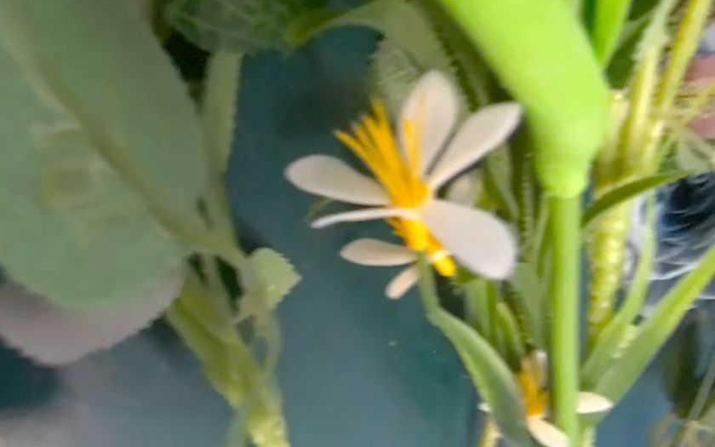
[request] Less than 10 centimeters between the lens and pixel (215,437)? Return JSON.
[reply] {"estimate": false}
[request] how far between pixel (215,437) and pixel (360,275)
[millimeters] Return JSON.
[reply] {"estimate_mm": 50}
